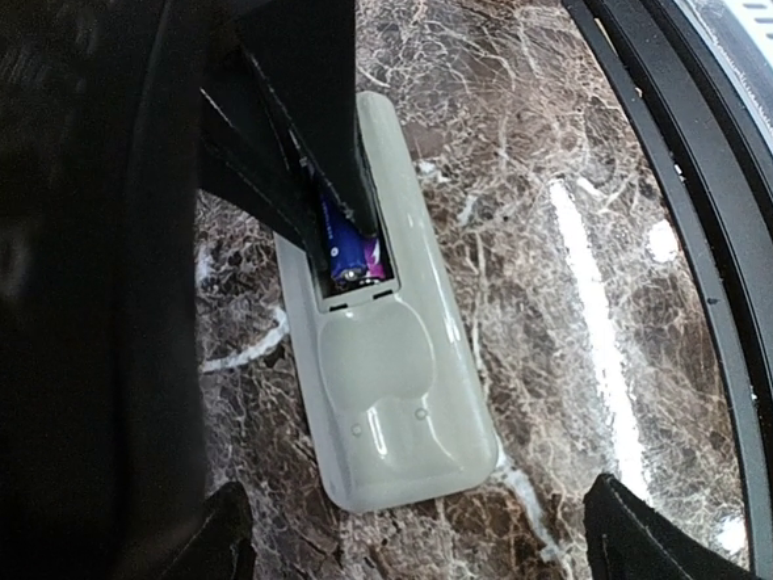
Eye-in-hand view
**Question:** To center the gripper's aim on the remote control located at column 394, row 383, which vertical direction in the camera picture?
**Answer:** Up

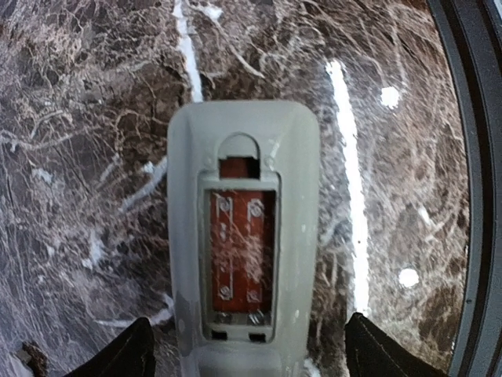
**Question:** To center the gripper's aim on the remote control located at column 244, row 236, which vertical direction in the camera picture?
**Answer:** Up

